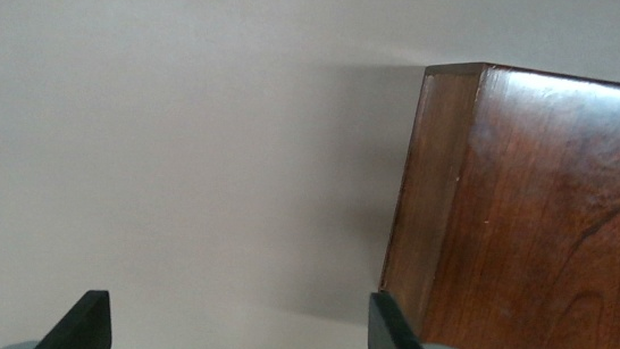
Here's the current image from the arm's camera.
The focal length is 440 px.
* **remaining fingertip advance to the dark wooden box at <507, 260>:** 267 mm
* **L/R offset from the jaws to the dark wooden box at <507, 260>:** 250 mm to the right
